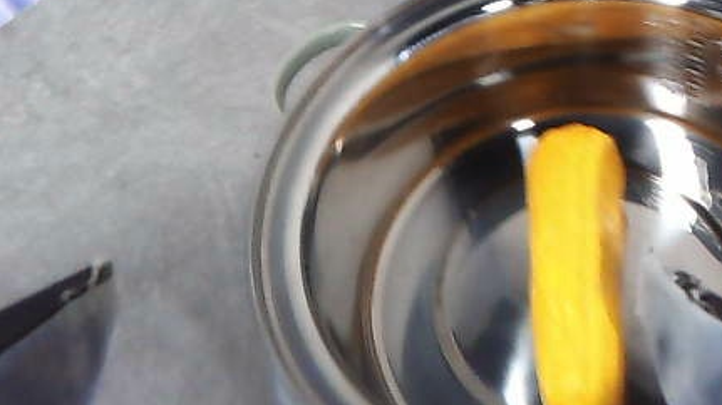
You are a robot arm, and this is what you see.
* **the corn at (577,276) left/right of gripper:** right
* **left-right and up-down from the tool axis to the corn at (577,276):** right: 8 centimetres, down: 9 centimetres
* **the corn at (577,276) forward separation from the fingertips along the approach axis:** 14 centimetres
